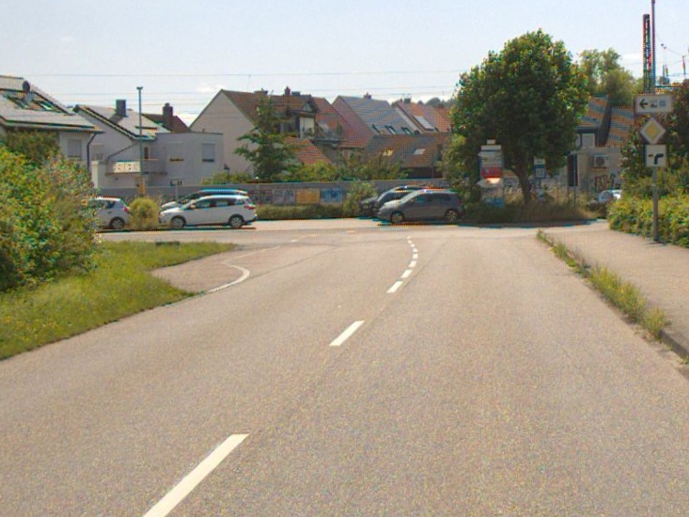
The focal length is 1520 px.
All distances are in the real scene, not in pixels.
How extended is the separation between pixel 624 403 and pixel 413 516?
14.3ft

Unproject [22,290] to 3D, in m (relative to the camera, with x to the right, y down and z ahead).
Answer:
(-5.50, 0.51, 27.05)

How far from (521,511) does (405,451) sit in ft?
5.87

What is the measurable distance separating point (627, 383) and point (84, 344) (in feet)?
25.9

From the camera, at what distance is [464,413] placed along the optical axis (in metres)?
10.8

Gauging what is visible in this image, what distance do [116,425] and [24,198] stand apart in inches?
700

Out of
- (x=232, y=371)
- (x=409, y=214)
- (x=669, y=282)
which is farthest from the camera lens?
(x=409, y=214)

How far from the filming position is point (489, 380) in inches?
504

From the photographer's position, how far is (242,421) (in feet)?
35.3

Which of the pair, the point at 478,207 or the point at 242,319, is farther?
the point at 478,207

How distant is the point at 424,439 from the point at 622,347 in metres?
6.33

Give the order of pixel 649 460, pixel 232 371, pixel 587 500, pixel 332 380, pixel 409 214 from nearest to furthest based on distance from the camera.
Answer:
1. pixel 587 500
2. pixel 649 460
3. pixel 332 380
4. pixel 232 371
5. pixel 409 214

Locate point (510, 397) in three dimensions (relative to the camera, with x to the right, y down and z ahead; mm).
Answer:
(1291, 1026, 11769)

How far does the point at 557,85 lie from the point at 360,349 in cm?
6025

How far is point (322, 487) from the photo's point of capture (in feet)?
27.3

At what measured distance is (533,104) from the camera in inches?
2889

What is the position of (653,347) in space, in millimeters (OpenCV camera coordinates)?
(3174, 879, 15410)

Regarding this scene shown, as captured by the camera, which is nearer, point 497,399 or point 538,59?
point 497,399

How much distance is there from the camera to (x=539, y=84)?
73.8m

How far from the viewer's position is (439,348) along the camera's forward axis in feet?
50.8

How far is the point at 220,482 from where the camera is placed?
841cm

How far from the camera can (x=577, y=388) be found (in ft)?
40.4

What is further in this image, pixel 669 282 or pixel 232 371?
pixel 669 282
